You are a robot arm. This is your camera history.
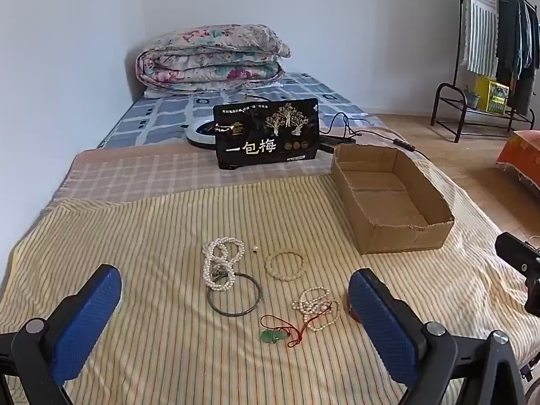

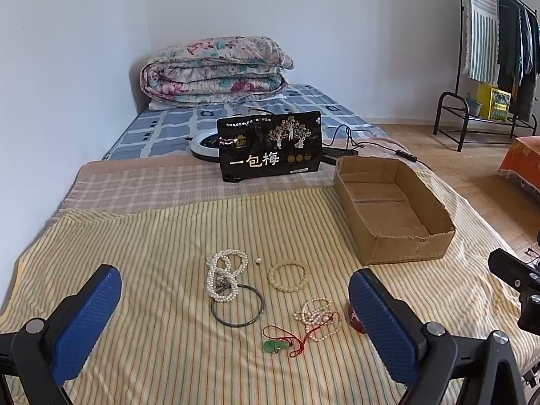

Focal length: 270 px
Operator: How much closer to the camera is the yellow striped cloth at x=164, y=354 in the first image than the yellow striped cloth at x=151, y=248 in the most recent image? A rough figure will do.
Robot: 7 inches
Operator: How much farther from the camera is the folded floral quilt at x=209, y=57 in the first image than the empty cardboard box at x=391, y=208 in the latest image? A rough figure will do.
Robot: 28 inches
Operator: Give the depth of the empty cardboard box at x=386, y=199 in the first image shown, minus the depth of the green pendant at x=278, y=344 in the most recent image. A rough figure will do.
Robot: 7 inches
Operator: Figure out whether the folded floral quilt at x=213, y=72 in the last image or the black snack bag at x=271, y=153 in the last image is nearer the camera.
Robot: the black snack bag
